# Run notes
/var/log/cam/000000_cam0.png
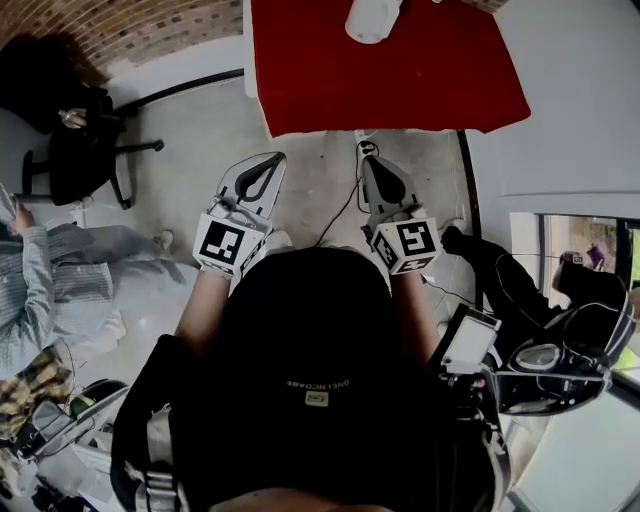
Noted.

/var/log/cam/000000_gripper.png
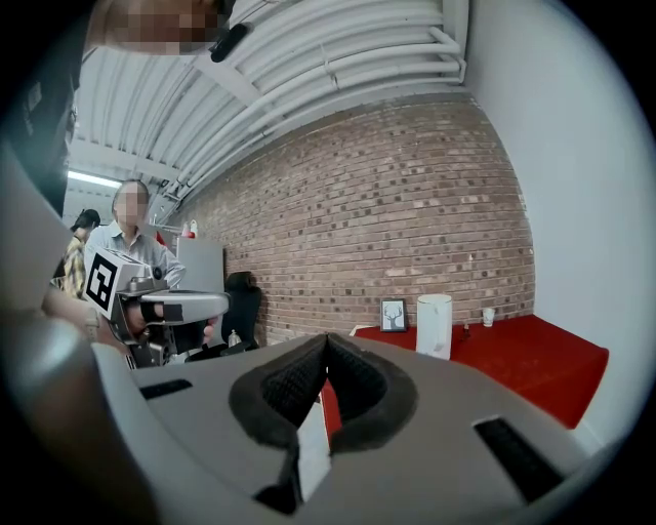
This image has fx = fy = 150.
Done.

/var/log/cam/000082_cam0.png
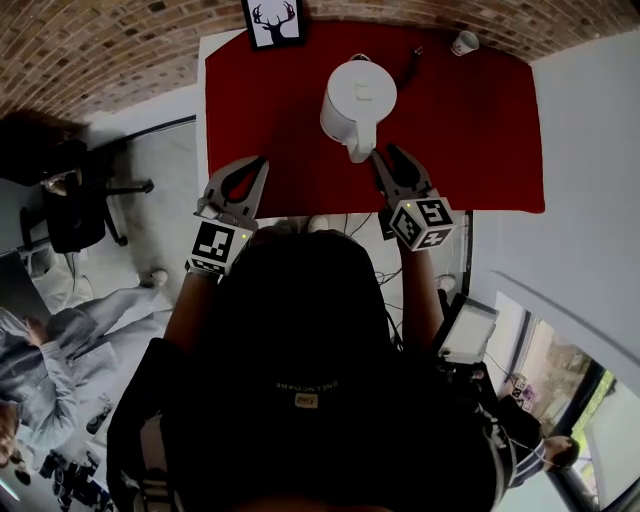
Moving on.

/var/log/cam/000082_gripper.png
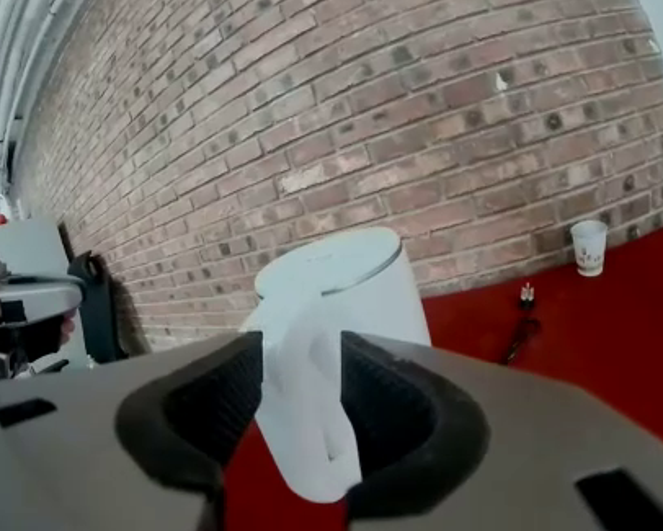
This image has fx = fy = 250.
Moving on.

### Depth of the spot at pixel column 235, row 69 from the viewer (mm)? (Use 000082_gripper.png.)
about 475 millimeters

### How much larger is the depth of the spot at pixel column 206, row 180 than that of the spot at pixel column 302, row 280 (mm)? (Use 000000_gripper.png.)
about 666 millimeters

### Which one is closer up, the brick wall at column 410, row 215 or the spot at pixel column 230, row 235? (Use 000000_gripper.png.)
the brick wall at column 410, row 215

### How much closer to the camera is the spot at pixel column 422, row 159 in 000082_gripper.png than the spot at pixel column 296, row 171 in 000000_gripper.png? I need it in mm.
750 millimeters

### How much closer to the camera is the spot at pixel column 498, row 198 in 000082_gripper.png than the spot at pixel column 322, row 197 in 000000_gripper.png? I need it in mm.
661 millimeters

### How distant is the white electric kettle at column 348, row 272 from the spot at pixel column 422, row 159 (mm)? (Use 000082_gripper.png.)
about 414 millimeters

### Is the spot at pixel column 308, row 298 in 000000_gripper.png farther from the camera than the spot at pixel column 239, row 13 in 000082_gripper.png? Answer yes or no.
yes

